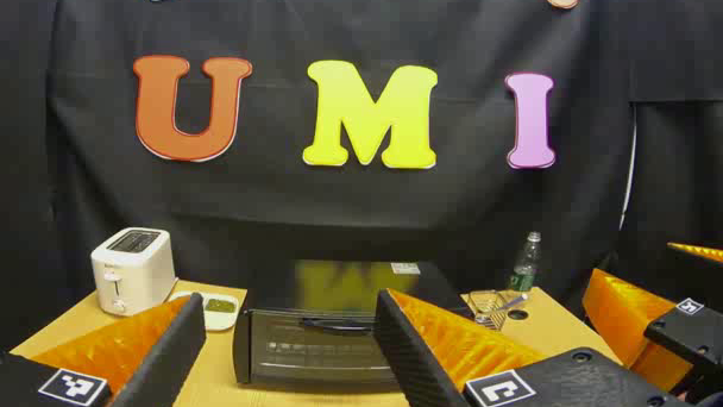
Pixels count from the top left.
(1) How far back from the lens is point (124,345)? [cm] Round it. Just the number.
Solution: 9
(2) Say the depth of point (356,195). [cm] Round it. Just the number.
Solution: 93
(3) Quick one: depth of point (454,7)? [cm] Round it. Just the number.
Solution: 88
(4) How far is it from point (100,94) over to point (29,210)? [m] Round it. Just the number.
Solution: 0.39
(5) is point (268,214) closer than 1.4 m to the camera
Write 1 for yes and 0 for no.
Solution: 1
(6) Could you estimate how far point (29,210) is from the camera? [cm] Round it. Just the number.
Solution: 66
